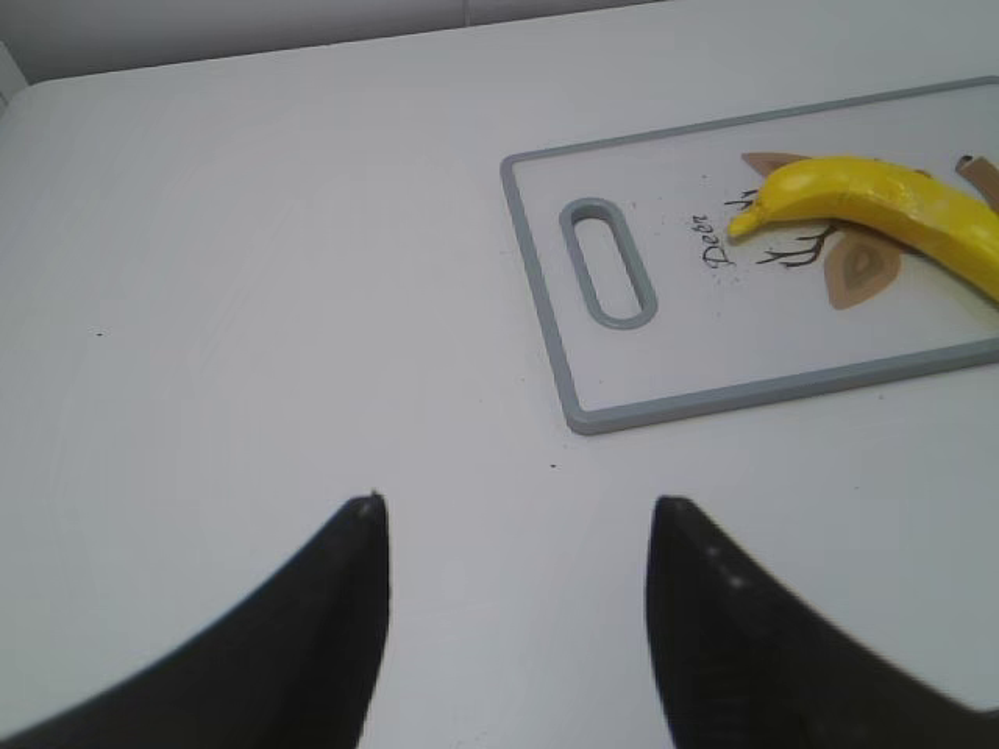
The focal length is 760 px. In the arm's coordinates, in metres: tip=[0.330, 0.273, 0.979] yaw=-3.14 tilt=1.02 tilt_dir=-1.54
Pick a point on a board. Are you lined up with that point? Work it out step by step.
Board: at (703, 409)
Going straight down, the gripper lands: below the picture
Error right in the picture ≈ 0.088 m
Error up in the picture ≈ 0.172 m
Picture right, in the arm's axes = (cos(yaw), sin(yaw)) = (cos(-3.14), sin(-3.14)) = (-1.000, -0.002)
Picture up, in the arm's axes = (-sin(yaw), cos(yaw)) = (0.002, -1.000)
Move = error right × picture right + error up × picture up = 0.088 × (-1.000, -0.002) + 0.172 × (0.002, -1.000) = (-0.088, -0.172) m
Goal = tip + move = (0.330, 0.273) + (-0.088, -0.172) = (0.242, 0.101) m
Length of the move = √((-0.088)² + (-0.172)²) = 0.193 m
Lined up (within 0.02 m)? 0.193 ≥ 0.02, so no
